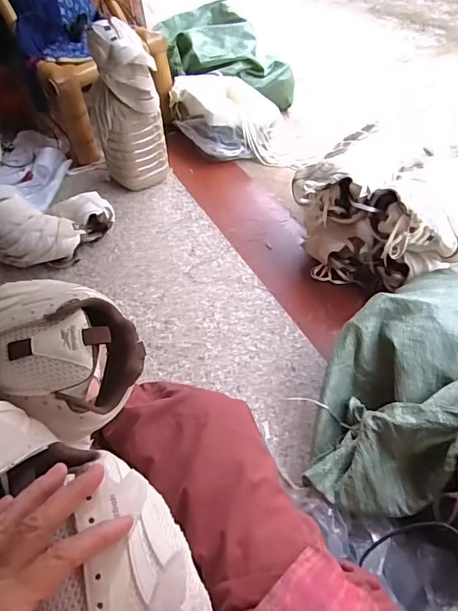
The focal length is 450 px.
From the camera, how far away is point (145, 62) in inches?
46.87

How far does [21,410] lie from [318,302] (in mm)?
854

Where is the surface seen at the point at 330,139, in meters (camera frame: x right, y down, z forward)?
(0.390, -0.637, 1.686)

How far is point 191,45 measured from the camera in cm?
168.1

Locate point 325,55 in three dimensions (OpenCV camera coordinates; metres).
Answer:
(0.532, -1.386, 2.413)

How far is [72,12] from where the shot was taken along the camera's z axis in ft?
4.94

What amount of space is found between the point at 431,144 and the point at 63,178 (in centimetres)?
127.1

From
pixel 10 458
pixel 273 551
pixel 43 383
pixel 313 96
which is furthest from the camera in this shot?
pixel 313 96

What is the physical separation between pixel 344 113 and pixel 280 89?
29.1 cm

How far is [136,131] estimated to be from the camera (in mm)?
1297

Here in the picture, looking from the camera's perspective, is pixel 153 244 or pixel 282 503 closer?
pixel 282 503

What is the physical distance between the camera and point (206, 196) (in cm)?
142.9

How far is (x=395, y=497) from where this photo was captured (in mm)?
652

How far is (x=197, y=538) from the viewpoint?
43.0cm

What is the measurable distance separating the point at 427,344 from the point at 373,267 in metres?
0.35

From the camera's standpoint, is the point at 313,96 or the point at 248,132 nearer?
the point at 248,132

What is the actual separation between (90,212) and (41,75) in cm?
53.1

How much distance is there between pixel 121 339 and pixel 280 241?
2.939 ft

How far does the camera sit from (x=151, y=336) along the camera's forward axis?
1.04 meters

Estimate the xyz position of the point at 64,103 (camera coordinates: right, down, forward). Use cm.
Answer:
(-51.5, -63.2, 138.0)

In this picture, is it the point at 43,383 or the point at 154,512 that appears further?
the point at 43,383

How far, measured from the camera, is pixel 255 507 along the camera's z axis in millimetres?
445

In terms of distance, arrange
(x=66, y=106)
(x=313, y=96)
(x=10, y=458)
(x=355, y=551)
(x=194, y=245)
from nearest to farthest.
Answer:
(x=10, y=458) → (x=355, y=551) → (x=194, y=245) → (x=66, y=106) → (x=313, y=96)
